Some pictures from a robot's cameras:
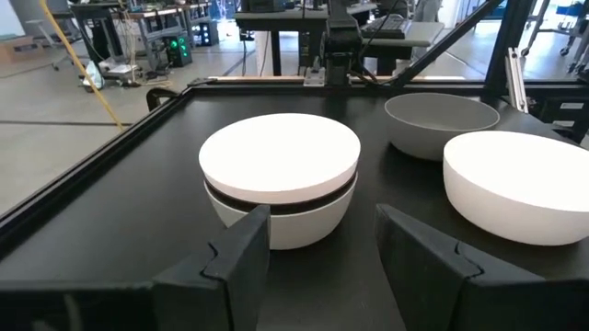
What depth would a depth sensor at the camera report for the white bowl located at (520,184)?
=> 35.1 cm
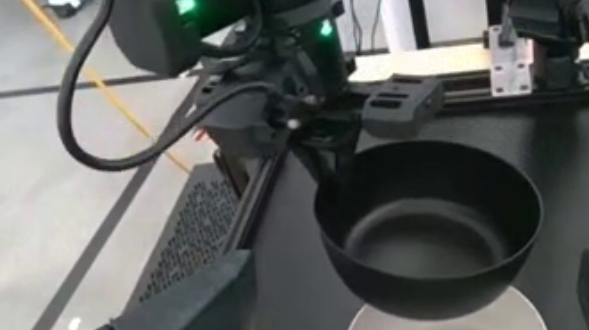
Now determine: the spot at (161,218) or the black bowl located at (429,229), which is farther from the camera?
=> the spot at (161,218)
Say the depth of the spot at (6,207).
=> 262.0 cm
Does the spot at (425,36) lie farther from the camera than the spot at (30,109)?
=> no
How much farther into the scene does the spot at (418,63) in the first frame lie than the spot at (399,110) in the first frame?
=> 16.8 cm
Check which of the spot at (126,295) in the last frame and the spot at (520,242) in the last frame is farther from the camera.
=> the spot at (126,295) in the last frame
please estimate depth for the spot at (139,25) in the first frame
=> 451.9 cm
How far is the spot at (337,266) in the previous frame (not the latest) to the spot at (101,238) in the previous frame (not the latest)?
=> 25.6 cm
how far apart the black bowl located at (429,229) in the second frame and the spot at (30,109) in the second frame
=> 328.1 cm
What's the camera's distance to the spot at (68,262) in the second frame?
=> 219.1 cm
